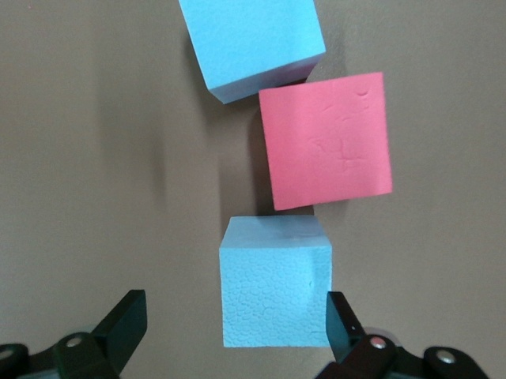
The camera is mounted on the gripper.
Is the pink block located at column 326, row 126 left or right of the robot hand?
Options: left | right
right
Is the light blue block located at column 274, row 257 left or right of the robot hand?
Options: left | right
right
